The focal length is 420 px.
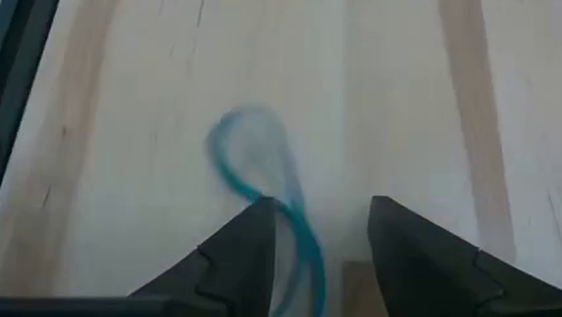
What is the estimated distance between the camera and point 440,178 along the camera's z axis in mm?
110

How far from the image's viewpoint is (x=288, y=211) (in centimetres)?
11.0

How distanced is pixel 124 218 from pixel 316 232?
0.050 metres

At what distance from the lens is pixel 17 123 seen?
0.123 m

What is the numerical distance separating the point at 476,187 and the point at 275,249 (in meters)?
0.054

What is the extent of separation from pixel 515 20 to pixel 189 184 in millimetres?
107

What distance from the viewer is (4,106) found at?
12.5cm

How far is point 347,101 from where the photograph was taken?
119mm

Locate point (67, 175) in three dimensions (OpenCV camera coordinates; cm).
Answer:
(-5.9, 0.5, 11.7)

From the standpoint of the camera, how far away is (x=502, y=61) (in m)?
0.120

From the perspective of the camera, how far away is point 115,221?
0.366 feet

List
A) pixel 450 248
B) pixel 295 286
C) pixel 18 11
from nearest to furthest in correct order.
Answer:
pixel 450 248 → pixel 295 286 → pixel 18 11

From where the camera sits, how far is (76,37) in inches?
5.22

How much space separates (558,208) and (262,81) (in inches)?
3.34

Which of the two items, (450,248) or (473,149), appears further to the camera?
(473,149)

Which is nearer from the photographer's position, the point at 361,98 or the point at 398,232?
the point at 398,232

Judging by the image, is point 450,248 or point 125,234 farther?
point 125,234

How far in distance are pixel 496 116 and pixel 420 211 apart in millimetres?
35

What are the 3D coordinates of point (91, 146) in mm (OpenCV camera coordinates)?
(-53, -3, 119)

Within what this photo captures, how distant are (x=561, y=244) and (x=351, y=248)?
0.051 meters

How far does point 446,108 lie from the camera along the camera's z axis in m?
0.117

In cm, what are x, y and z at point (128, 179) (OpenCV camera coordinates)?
(-4.1, 0.6, 11.5)

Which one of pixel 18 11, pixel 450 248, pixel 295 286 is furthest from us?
pixel 18 11
